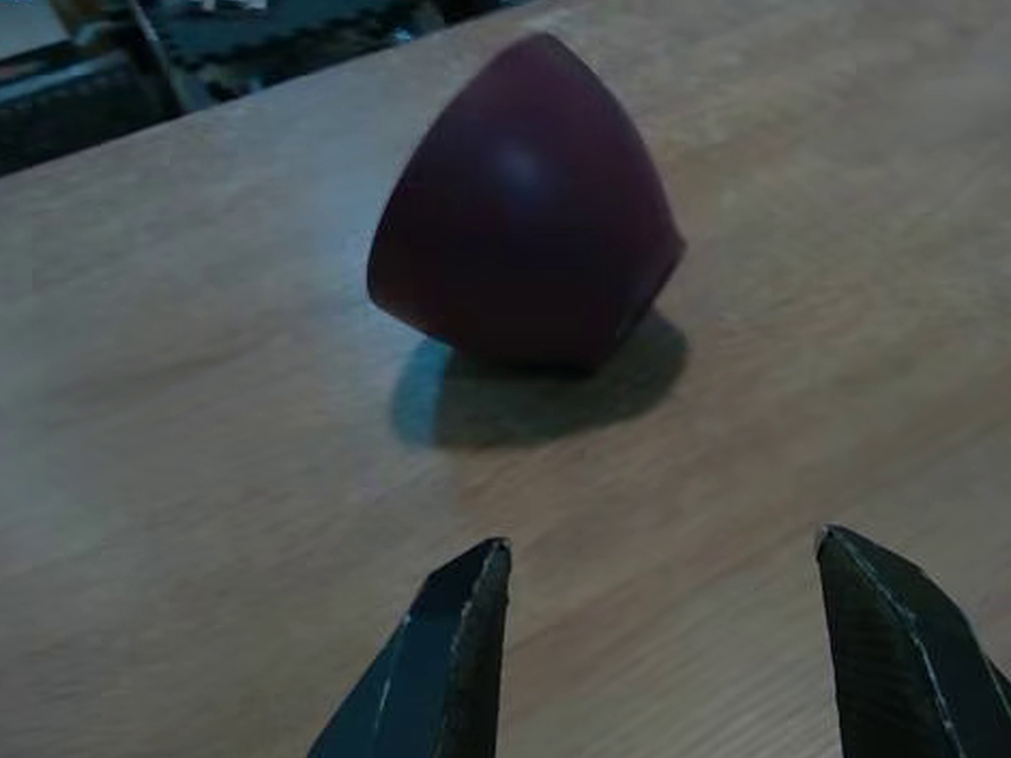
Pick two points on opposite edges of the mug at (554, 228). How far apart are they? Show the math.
Real size ≈ 7.3 cm
Opposite edges: (419, 141), (657, 295)
Size in the image = √((657 - 419)² + (295 - 141)²) = 283 px
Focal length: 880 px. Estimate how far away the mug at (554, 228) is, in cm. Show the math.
Depth = focal length × real size / size in the image = 880 × 7.3 / 283 = 22.7 cm
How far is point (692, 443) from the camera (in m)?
0.23
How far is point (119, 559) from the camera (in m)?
0.22
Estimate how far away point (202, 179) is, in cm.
36.1
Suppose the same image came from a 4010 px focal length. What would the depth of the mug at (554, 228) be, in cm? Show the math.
Depth = focal length × real size / size in the image = 4010 × 7.3 / 283 = 103.4 cm
